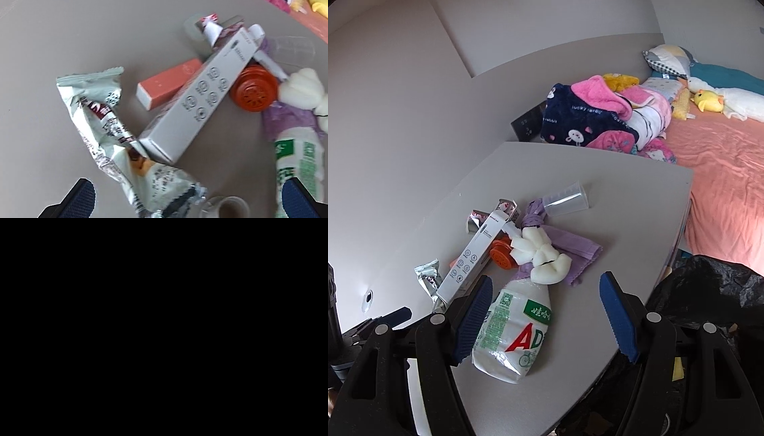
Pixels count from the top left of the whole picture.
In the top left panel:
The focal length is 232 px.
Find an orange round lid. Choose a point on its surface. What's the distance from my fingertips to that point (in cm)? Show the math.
Where the fingertips would meet: at (189, 182), depth ≈ 13.1 cm
Orange round lid: at (254, 88), depth ≈ 19.3 cm
Ahead = object depth - fingertip depth = 19.3 - 13.1 = 6.2 cm
Right of the fingertips ≈ 5.6 cm
Down from the fingertips ≈ -6.4 cm
Straight-line distance = sqrt(ahead^2 + right^2 + down^2) = sqrt(6.2^2 + 5.6^2 + (-6.4)^2) = 10.5 cm
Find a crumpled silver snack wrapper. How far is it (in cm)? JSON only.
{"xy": [114, 142], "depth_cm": 15.4}
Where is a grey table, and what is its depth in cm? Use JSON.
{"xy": [1, 71], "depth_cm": 16.6}
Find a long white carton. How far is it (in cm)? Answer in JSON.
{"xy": [204, 97], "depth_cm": 16.8}
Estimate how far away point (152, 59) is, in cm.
22.0
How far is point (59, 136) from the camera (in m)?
0.158
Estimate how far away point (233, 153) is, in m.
0.192
